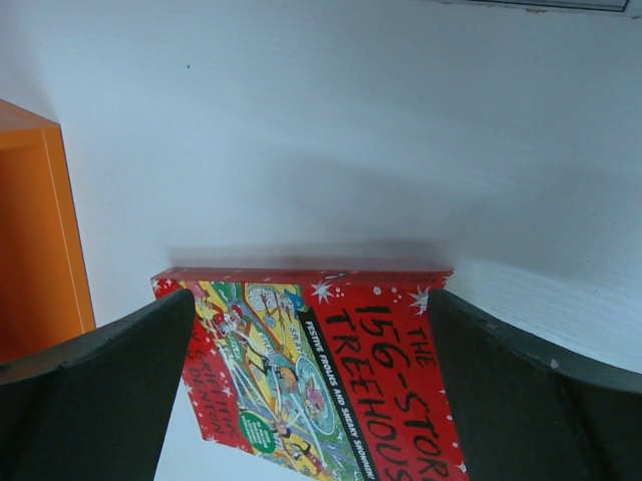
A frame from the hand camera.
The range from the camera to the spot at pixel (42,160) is 302 mm.
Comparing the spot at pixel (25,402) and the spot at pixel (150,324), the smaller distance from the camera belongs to the spot at pixel (25,402).
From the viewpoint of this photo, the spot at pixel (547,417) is 74 mm away.
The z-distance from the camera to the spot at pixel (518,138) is 134 mm.
